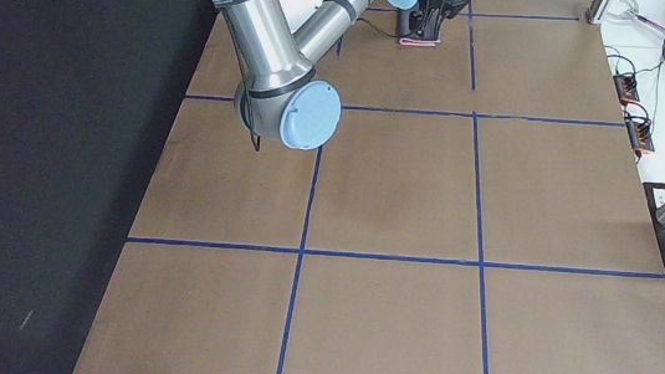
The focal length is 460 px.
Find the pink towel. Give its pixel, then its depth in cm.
(405, 41), 137.8 cm
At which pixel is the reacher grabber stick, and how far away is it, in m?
(633, 13), 1.594 m
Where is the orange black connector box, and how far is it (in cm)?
(625, 85), 138.1 cm
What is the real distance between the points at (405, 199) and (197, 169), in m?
0.52
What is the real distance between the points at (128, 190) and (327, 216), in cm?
55.8
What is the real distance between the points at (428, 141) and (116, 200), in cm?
80.3
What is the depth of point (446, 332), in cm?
92.7
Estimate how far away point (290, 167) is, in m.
1.15
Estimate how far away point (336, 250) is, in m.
1.02
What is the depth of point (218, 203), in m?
1.09
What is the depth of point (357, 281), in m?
0.98
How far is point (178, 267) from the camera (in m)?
1.00
